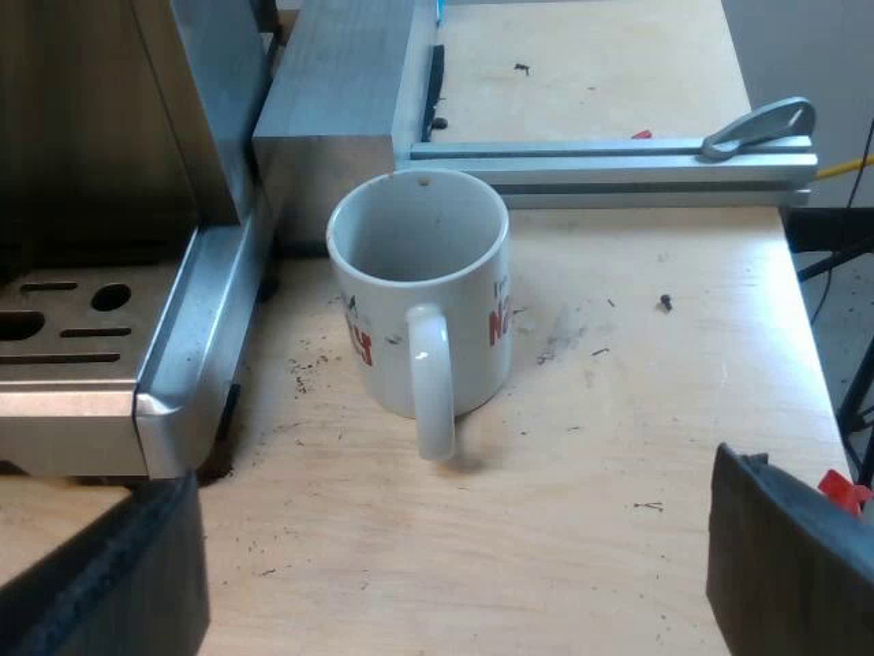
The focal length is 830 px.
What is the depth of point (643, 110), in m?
0.586
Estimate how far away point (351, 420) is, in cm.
42.4
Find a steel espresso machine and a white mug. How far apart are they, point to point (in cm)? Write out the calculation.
Steel espresso machine: pixel (178, 360), depth ≈ 38.6 cm
White mug: pixel (421, 293), depth ≈ 35.4 cm
Gap across the image ≈ 11.7 cm
Depth gap = 38.6 - 35.4 = 3.2 cm
Total distance = √(gap across the image² + depth gap²) = √(11.7² + 3.2²) = 12.1 cm
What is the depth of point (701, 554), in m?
0.360
